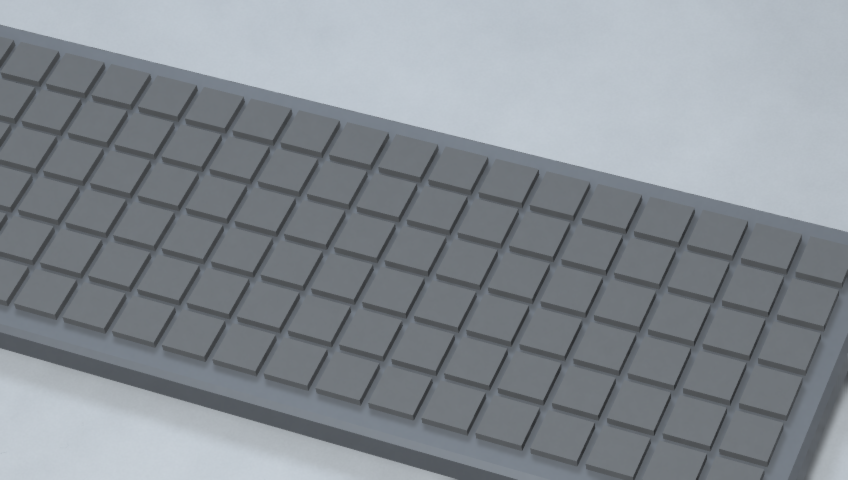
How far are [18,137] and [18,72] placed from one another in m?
0.032

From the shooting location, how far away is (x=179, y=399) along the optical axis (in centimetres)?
96.7

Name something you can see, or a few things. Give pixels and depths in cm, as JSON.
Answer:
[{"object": "keyboard", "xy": [404, 282], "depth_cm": 97.0}]

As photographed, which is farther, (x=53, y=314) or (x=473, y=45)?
(x=473, y=45)

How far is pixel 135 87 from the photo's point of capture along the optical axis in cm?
104.2

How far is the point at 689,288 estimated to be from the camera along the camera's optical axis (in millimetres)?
955

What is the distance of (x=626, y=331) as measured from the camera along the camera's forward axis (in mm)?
946

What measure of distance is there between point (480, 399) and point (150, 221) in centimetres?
14.3

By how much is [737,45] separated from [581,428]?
191mm

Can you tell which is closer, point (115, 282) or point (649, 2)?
point (115, 282)

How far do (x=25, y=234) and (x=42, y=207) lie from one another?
0.013 m

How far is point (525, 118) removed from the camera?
1034 millimetres

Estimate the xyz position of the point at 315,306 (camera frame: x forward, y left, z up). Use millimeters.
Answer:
(967, 36, -22)

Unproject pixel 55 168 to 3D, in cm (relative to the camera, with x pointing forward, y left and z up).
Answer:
(102.0, 13.1, 2.5)

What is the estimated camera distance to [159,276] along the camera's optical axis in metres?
0.983

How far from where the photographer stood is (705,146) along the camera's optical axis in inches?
40.02

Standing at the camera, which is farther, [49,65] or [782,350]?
[49,65]

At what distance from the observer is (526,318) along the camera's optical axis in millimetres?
958
